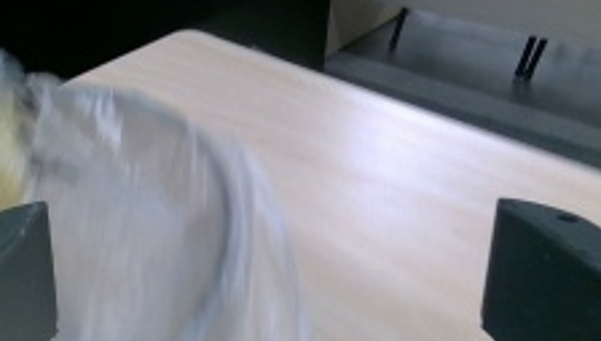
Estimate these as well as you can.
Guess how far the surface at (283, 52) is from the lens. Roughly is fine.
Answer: ~1451 millimeters
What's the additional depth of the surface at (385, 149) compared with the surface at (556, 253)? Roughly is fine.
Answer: ~360 millimeters
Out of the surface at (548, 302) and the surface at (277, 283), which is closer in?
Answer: The surface at (548, 302)
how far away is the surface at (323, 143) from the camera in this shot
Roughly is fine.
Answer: ~456 millimeters
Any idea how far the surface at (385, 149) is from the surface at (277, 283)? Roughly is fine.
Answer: ~154 millimeters
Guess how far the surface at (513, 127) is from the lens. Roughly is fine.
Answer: ~1623 millimeters
